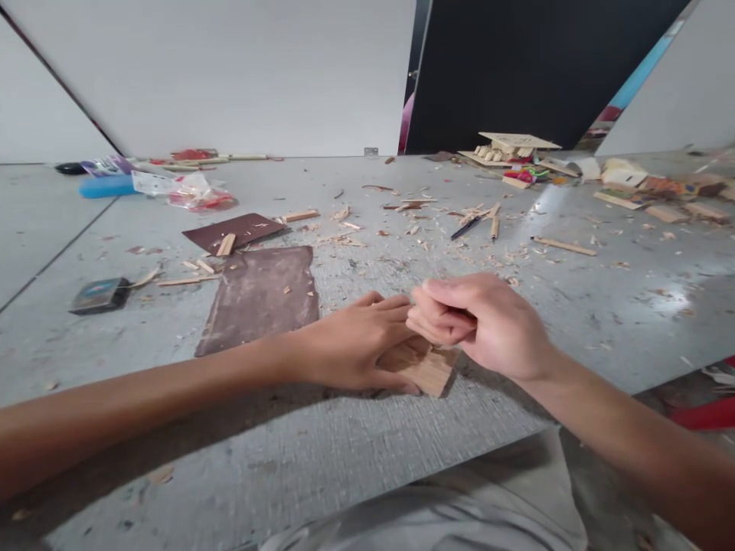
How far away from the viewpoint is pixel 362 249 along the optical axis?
0.435 meters

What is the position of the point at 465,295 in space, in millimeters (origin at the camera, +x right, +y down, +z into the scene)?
(55, 15, 135)

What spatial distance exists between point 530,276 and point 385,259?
239 millimetres

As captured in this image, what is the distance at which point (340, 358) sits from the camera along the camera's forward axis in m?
0.209

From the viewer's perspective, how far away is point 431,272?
389 mm

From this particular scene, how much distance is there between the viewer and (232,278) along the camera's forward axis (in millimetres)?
371

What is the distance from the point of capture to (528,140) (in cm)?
81.1

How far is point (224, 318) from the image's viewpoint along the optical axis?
0.317 m

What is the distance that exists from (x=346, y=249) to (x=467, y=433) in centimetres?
35.0

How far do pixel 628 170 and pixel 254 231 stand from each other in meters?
1.081

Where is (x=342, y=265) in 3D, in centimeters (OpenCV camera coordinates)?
(-3.9, -2.2, 40.0)

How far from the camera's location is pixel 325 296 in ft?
1.137

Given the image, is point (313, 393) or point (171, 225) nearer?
point (313, 393)

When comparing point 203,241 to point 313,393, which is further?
point 203,241

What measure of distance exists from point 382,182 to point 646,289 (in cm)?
63.3

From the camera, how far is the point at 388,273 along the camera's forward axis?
1.267ft

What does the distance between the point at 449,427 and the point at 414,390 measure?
0.161ft

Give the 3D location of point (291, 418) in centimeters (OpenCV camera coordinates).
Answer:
(-6.8, 17.1, 23.2)

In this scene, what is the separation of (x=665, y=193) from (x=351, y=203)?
0.896m

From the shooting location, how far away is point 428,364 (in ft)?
0.831
